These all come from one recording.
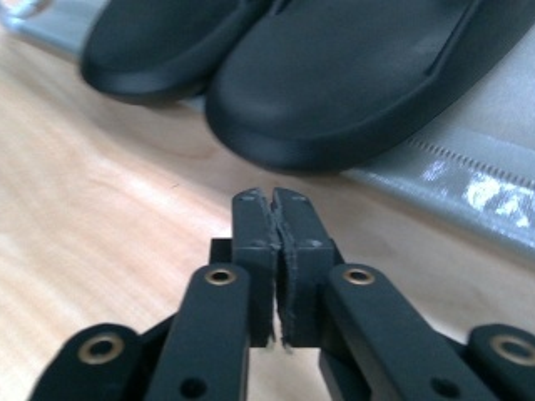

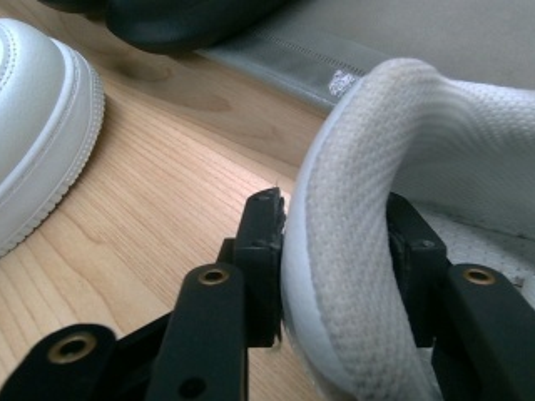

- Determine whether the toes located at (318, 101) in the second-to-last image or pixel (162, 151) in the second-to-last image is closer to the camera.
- The toes located at (318, 101) in the second-to-last image, I think.
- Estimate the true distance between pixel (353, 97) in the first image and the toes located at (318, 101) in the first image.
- 0.5 inches or so.
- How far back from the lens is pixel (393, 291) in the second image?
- About 2.6 inches.
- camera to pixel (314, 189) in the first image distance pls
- Estimated at 6.4 inches.
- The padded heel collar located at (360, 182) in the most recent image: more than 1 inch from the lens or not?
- yes
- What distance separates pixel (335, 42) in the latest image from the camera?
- 7.7 inches or so.
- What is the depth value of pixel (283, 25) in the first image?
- Pixel (283, 25) in the first image sits about 6.5 inches away.
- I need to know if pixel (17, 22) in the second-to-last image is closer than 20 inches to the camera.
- yes
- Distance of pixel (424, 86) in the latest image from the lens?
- 3.0 inches or so.
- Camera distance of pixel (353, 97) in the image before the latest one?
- Roughly 5.4 inches.
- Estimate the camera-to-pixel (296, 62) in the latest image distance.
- The depth is 7.6 inches.
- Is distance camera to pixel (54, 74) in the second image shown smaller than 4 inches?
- no
